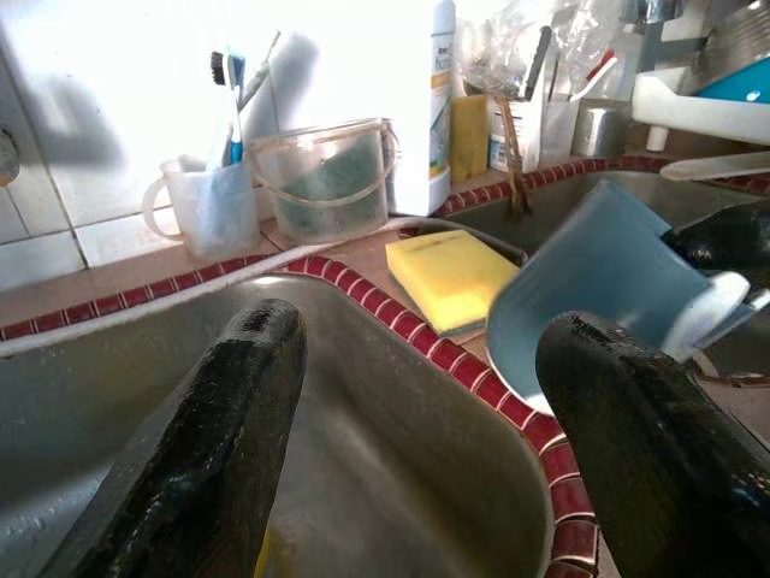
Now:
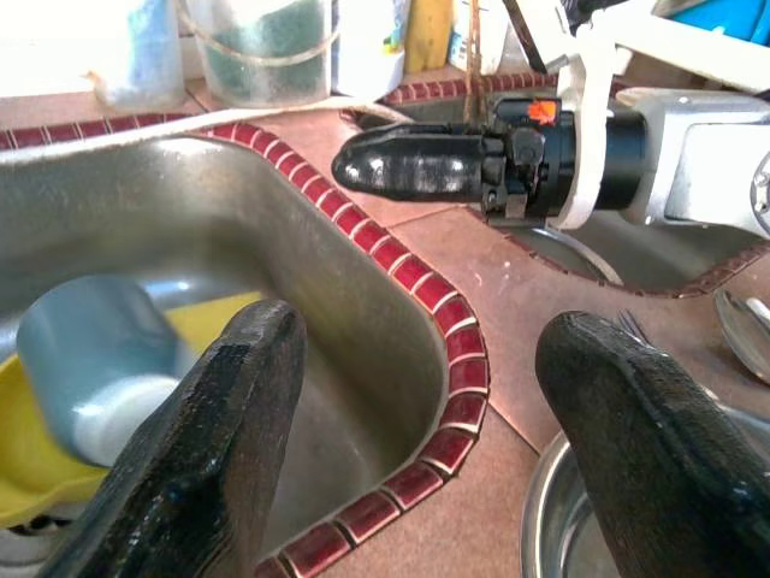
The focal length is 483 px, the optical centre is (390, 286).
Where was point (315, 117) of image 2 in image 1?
[377, 240]
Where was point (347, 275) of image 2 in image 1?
[428, 393]
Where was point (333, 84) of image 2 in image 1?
[390, 208]
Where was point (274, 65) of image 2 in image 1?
[338, 205]
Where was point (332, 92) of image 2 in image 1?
[390, 214]
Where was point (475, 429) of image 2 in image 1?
[592, 561]
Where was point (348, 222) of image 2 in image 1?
[424, 342]
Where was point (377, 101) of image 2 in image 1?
[430, 216]
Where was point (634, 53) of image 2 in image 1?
[670, 130]
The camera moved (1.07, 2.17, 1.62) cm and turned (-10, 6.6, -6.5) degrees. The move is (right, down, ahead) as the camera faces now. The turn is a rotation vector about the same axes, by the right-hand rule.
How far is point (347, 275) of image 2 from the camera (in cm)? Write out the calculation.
In image 1: (428, 393)
Lens distortion: small
Without the rotation = (428, 393) rotated by (10, -6.6, 6.5) degrees = (365, 307)
Shift in y = 307 - 275 = 32 px
Pixels from centre = 307 - 286 = 21 px
Depth = (focal length * move down - pixels from centre * move ahead) / shift = (483 * 2.17 - 21 * 1.62) / 32 = (1048.11 - 34.02) / 32 = 1014.09 / 32 = 31.7 cm
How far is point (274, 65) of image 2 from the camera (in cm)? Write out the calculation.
In image 1: (338, 205)
Lens distortion: small
Without the rotation = (338, 205) rotated by (10, -6.6, 6.5) degrees = (292, 103)
Shift in y = 103 - 65 = 38 px
Pixels from centre = 103 - 286 = -183 px
Depth = (focal length * move down - pixels from centre * move ahead) / shift = (483 * 2.17 - (-183) * 1.62) / 38 = (1048.11 - (-296.46)) / 38 = 1344.57 / 38 = 35.4 cm
